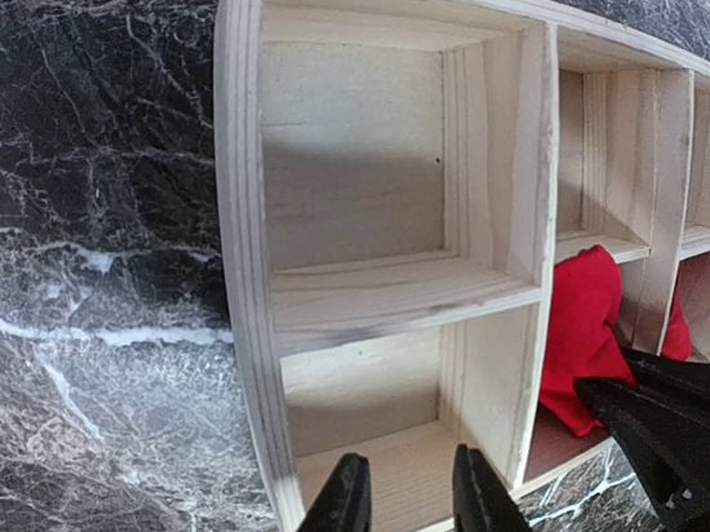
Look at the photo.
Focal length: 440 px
[request] Tell me the along-axis distance from the gripper's tips to the wooden compartment box at (431, 136).
[reply] around 91 millimeters
[request] In the gripper's frame, what is the left/right and up/down move toward the wooden compartment box at (431, 136)?
[reply] 8 millimeters right, 54 millimeters up
